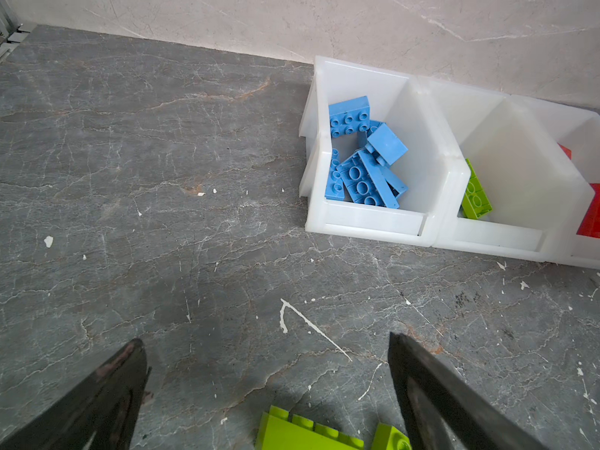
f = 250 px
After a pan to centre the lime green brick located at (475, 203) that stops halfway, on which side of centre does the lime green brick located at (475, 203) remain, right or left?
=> right
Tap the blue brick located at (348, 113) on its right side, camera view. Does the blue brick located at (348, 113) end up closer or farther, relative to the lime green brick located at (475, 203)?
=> farther
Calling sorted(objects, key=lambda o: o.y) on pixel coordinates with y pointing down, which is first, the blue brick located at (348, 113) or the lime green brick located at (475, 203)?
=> the blue brick
